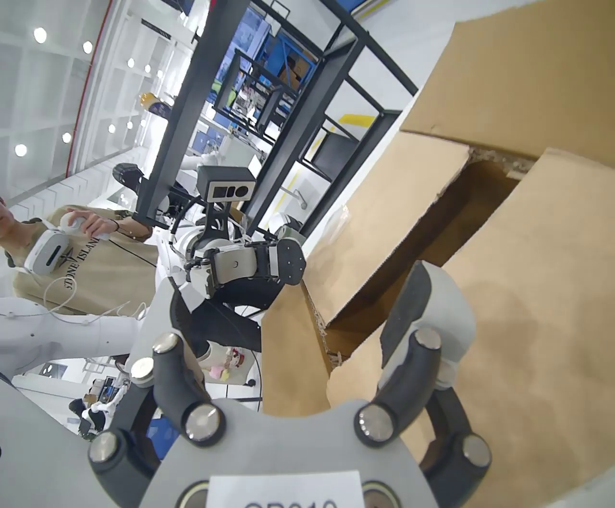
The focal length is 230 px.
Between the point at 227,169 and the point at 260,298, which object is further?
the point at 260,298

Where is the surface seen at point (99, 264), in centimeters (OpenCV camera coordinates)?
(-65.0, 2.5, 73.7)

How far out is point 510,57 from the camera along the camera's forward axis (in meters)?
0.163

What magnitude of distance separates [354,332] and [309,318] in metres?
0.060

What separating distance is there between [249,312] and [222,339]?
19.5 centimetres

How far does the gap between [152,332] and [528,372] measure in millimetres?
172

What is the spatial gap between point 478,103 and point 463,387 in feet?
0.722

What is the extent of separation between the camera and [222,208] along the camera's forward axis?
1.100 ft

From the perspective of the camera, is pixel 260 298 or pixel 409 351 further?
pixel 260 298

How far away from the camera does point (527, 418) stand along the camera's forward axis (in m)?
0.104

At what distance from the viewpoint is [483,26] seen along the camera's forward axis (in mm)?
192

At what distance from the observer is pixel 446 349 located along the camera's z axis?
7.5 centimetres

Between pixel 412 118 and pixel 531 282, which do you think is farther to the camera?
pixel 412 118

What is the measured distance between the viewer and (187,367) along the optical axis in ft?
0.240

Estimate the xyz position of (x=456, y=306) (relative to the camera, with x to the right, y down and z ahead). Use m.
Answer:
(0.053, 0.017, 0.077)

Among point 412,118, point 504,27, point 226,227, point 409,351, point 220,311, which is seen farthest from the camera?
point 220,311

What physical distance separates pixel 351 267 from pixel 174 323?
0.201 meters

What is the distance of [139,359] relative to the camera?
76 millimetres

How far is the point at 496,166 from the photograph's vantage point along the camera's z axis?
0.171 m

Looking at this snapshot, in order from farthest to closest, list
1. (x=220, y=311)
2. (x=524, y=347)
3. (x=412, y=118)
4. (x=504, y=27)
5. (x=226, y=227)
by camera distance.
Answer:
1. (x=220, y=311)
2. (x=226, y=227)
3. (x=412, y=118)
4. (x=504, y=27)
5. (x=524, y=347)

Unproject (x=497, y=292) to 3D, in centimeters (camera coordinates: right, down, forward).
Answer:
(11.4, 2.1, 13.1)

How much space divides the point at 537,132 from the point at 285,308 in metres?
0.315

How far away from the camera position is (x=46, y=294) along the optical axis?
69.6 centimetres
